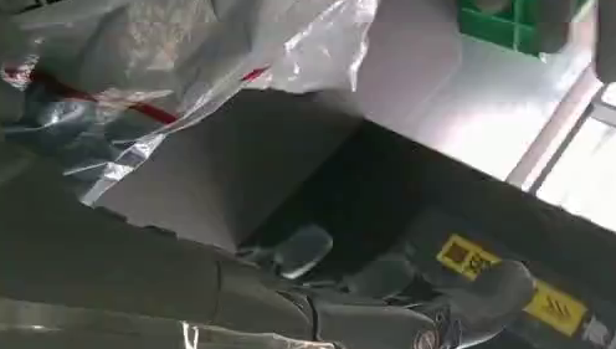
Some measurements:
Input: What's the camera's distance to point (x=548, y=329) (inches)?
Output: 11.1 inches
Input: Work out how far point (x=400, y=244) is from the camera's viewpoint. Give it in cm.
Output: 34.0 centimetres
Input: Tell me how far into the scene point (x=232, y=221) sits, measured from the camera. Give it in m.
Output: 0.355 metres
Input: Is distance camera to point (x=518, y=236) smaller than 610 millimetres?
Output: yes
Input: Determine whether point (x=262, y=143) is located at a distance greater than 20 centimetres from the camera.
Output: yes
